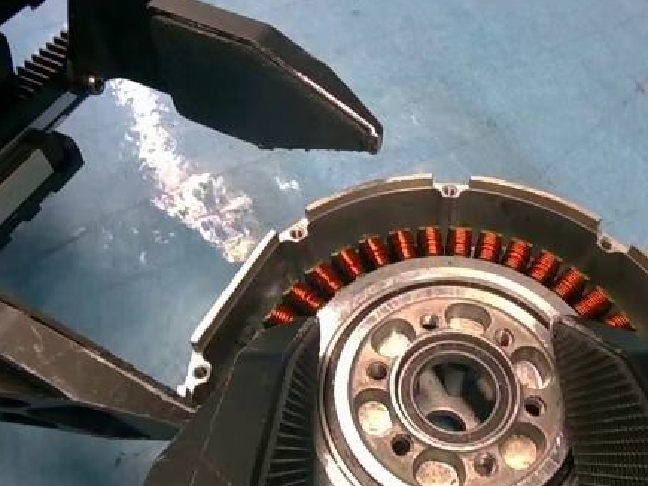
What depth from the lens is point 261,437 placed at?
0.222 feet

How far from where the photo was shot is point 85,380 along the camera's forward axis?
81mm

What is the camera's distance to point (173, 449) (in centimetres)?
6.9

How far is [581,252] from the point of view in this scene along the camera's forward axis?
4.44 inches

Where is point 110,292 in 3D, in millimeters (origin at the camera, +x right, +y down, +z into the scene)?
(-56, 13, 159)

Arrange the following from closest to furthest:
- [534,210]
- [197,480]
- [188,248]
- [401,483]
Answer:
1. [197,480]
2. [401,483]
3. [534,210]
4. [188,248]

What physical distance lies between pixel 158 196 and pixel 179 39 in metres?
0.066

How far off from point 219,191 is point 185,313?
4.1 centimetres

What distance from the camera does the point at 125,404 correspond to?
0.080 metres

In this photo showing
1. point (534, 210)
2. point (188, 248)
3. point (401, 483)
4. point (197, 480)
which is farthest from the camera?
point (188, 248)

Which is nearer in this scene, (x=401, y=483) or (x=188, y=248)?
(x=401, y=483)

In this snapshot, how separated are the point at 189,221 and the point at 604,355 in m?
0.123

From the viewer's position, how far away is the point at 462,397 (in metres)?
0.103

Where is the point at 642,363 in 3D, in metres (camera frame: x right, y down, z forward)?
(0.043, 0.016, 0.074)

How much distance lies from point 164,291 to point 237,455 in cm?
10.0

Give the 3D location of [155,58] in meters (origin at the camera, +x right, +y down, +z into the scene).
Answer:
(-0.036, -0.039, 0.130)

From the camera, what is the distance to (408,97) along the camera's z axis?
0.666ft

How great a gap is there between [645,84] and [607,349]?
16.1 cm

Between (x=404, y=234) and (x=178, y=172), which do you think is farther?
(x=178, y=172)

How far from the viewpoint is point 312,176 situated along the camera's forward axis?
0.600ft

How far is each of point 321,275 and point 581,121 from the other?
0.125 metres

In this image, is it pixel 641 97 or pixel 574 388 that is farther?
pixel 641 97

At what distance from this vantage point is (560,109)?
196 millimetres
